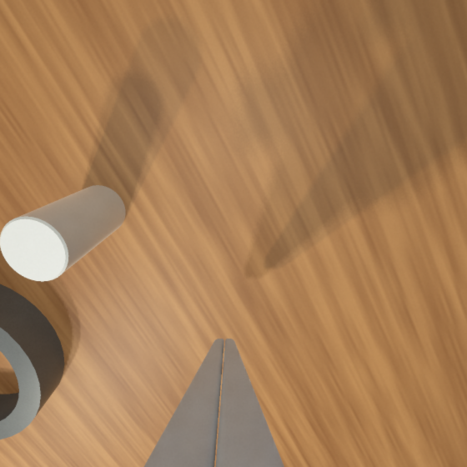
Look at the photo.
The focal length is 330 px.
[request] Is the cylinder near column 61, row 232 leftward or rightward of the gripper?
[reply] Left
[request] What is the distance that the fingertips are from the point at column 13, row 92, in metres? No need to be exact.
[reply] 0.15 metres
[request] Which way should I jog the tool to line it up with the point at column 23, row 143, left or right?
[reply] Left
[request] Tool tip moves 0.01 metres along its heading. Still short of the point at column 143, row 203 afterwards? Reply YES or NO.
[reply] YES
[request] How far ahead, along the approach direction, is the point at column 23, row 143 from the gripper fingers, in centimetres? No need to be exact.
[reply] 4 centimetres
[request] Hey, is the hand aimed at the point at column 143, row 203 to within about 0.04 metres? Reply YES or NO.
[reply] NO
